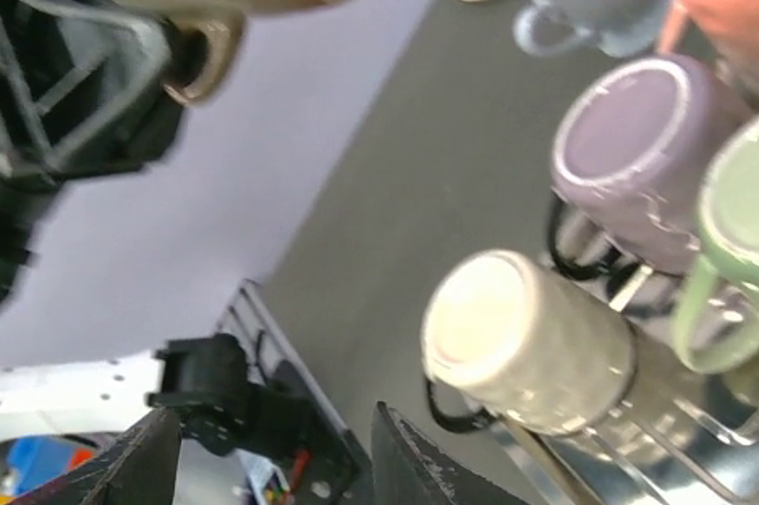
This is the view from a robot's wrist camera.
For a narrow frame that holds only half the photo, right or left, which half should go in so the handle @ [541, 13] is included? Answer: right
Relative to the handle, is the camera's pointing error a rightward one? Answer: no
